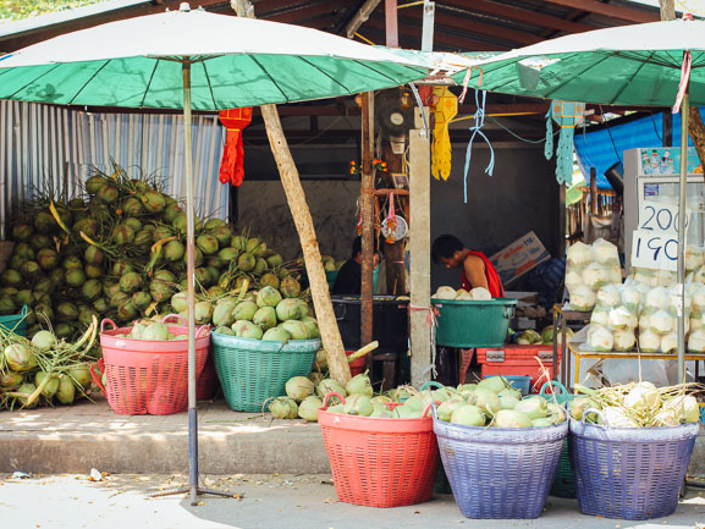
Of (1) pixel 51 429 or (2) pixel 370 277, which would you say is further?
(2) pixel 370 277

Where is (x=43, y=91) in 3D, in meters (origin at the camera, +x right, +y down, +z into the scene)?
(-1.89, -1.06, 5.16)

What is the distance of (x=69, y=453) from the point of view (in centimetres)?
547

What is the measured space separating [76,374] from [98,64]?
251 cm

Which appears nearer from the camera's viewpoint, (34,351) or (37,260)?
(34,351)

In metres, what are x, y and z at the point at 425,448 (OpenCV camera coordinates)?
(0.41, 1.03, 4.66)

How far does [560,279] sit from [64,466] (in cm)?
733

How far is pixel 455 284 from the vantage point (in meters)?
13.2

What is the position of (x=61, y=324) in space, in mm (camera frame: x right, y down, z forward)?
(-2660, 548, 7706)

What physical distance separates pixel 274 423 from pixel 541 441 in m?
2.14

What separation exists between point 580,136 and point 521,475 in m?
8.15

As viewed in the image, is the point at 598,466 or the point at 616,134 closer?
the point at 598,466

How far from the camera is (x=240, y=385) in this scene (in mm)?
6018

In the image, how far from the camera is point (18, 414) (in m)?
5.97

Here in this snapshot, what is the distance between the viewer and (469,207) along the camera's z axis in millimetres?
13361

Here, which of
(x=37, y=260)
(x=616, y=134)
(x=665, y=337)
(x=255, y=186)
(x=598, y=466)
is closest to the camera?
(x=598, y=466)

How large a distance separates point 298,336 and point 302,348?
0.10m

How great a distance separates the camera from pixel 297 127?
1288cm

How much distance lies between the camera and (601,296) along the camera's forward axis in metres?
5.61

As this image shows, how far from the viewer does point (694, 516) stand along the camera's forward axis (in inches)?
181

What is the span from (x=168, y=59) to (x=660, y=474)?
3483 mm

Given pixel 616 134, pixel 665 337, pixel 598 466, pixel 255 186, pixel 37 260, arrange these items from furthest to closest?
pixel 255 186 > pixel 616 134 > pixel 37 260 > pixel 665 337 > pixel 598 466

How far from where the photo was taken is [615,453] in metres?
4.38
